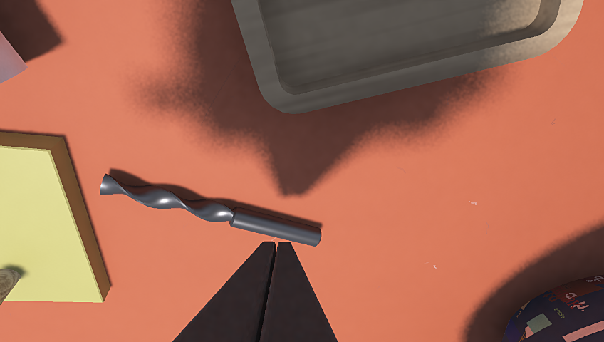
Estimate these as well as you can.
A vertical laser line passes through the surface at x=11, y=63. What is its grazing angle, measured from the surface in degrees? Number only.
12
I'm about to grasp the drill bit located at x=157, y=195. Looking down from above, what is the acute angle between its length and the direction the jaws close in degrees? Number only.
23
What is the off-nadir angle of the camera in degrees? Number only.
36
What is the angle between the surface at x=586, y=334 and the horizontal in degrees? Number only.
55
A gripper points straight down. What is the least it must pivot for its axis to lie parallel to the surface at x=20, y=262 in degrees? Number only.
90
